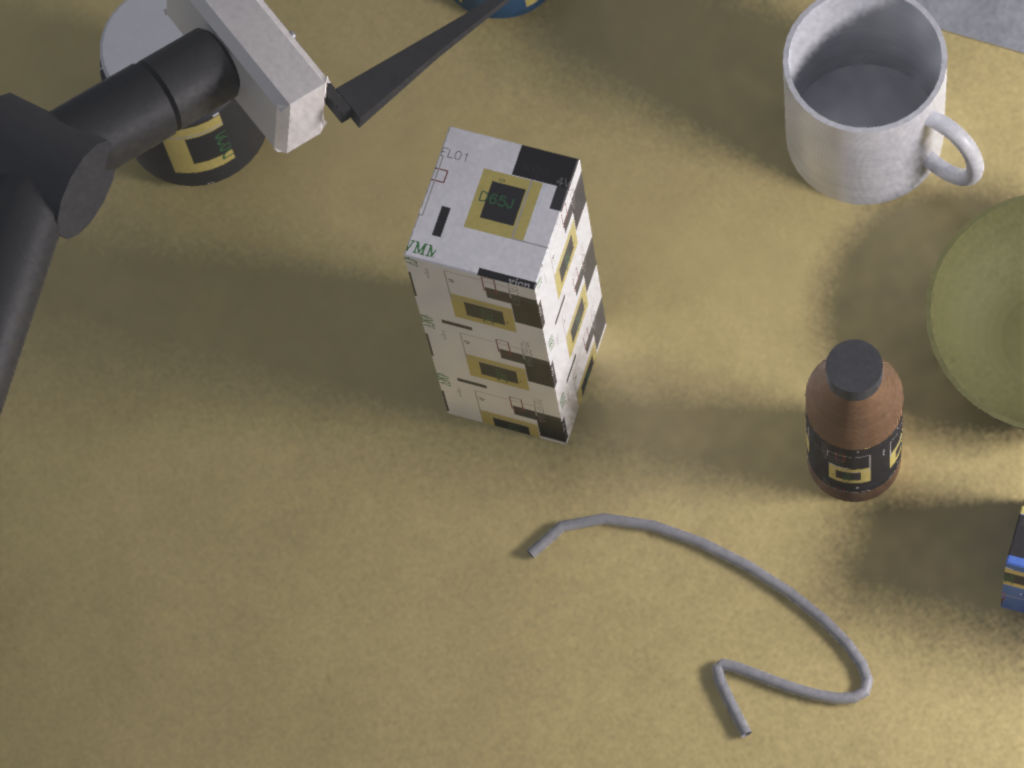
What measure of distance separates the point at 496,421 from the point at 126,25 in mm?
307

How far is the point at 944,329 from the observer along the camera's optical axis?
2.055 m

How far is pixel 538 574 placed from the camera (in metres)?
2.050

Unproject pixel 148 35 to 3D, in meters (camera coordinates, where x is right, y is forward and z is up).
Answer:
(-0.205, 2.078, 0.197)

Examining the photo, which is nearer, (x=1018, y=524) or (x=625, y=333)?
(x=1018, y=524)

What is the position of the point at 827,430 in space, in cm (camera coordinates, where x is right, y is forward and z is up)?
(16.8, 196.2, -2.5)

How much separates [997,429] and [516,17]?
1.254 ft

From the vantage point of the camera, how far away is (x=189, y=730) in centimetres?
203.4

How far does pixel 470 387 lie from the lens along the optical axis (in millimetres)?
2037

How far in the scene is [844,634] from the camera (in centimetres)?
201.6

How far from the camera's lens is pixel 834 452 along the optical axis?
1.984m

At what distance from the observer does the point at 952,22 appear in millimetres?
2899

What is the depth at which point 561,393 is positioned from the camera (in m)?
2.018

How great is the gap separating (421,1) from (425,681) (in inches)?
16.62

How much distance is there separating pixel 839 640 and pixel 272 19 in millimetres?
468

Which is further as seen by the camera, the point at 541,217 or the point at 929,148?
the point at 929,148
